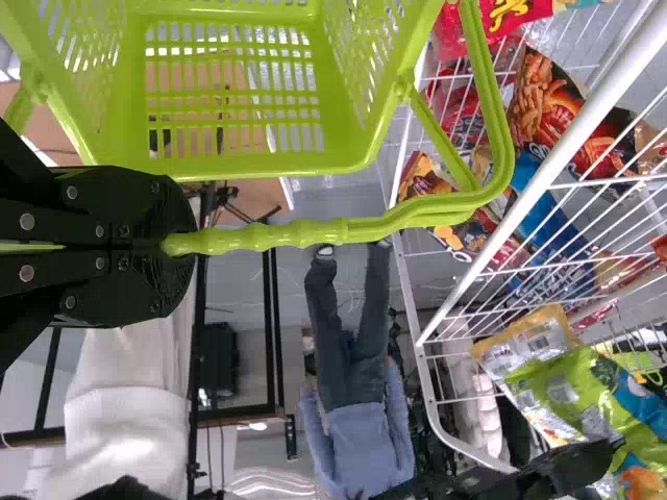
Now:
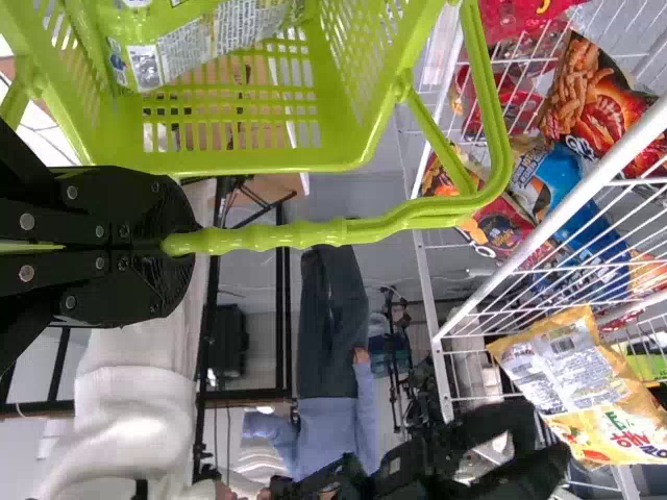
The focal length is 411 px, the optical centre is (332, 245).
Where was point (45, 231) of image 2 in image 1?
on the gripper
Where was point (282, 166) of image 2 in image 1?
moved
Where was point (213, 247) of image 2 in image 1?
moved
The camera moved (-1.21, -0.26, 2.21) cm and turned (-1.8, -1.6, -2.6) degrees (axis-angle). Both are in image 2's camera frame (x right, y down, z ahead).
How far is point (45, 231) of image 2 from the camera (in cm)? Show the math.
Match in image 1: it moves with the camera, so can't triangulate
Depth by eye: about 10.4 cm
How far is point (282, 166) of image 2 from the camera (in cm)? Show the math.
Match in image 1: it moved, so can't triangulate
Depth by eye: about 33.0 cm
